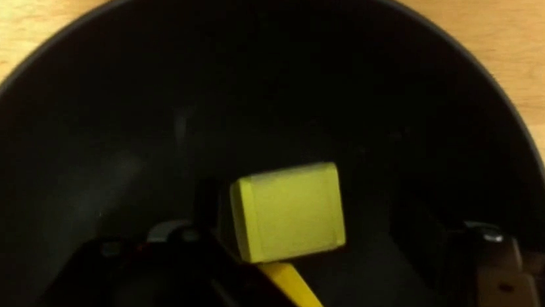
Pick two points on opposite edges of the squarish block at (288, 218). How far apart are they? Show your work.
Physical span ≈ 3.1 cm
Opposite edges: (280, 169), (295, 258)
Apparent span = √((295 − 280)² + (258 − 169)²) = 90 px
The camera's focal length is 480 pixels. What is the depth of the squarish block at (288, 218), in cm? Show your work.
Distance from the camera = focal length × physical span ÷ apparent span = 480 × 3.1 ÷ 90 = 16.5 cm
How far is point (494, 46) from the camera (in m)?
0.20
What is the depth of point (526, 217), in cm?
14.2
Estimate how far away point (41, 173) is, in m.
0.15
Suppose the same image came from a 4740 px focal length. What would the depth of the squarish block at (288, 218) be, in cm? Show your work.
Distance from the camera = focal length × physical span ÷ apparent span = 4740 × 3.1 ÷ 90 = 163.3 cm
